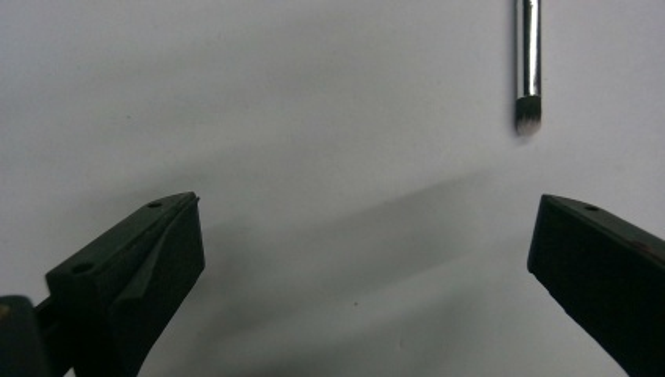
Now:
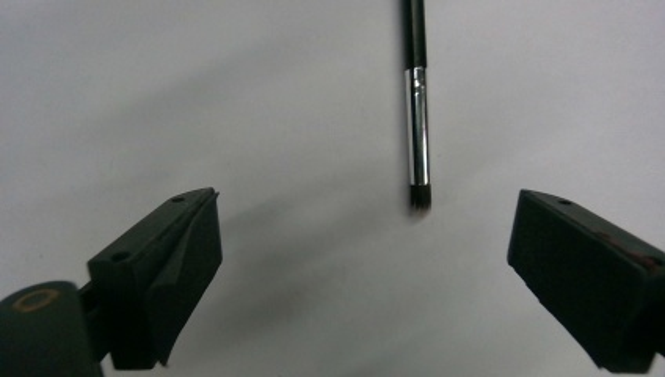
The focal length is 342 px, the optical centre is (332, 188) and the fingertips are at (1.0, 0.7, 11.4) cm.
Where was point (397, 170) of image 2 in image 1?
[504, 87]
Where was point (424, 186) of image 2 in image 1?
[534, 96]
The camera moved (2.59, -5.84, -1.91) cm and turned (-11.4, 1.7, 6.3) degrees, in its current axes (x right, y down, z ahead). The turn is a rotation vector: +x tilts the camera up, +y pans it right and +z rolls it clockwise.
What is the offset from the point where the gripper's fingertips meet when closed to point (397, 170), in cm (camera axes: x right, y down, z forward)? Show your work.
Same point in image 1: (504, 87)
Lens distortion: small
Corrected for the turn = (504, 87) rotated by (11.4, -1.7, -6.3) degrees = (489, -10)
Parallax in y = -10 - 170 = -180 px
Pixels from centre = -10 - 188 = -198 px
Depth = (focal length × move down - pixels from centre × move ahead) / parallax = (342 × (-5.84) - (-198) × (-1.91)) / (-180) = (-1997.28 - 378.18) / (-180) = -2375.46 / (-180) = 13.2 cm
Right of the camera = (x - centre x) × depth / focal length = (397 - 332) × 13.2 / 342 = 2.5 cm
Down from the camera = (y - centre y) × depth / focal length = (170 - 188) × 13.2 / 342 = -0.7 cm
Offset = (right, down, depth) - fingertips = (2.5, -0.7, 13.2) - (1.0, 0.7, 11.4) = (1.5, -1.4, 1.8) cm
Between the fingers? no
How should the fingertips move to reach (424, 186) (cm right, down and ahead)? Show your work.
Same point in image 1: (534, 96)
Lens distortion: small
Corrected for the turn = (534, 96) rotated by (11.4, -1.7, -6.3) degrees = (521, -3)
Parallax in y = -3 - 186 = -189 px
Pixels from centre = -3 - 188 = -191 px
Depth = (focal length × move down - pixels from centre × move ahead) / parallax = (342 × (-5.84) - (-191) × (-1.91)) / (-189) = (-1997.28 - 364.81) / (-189) = -2362.09 / (-189) = 12.5 cm
Right of the camera = (x - centre x) × depth / focal length = (424 - 332) × 12.5 / 342 = 3.4 cm
Down from the camera = (y - centre y) × depth / focal length = (186 - 188) × 12.5 / 342 = -0.1 cm
Offset = (right, down, depth) - fingertips = (3.4, -0.1, 12.5) - (1.0, 0.7, 11.4) = (2.4, -0.8, 1.1) cm
Between the fingers? maybe
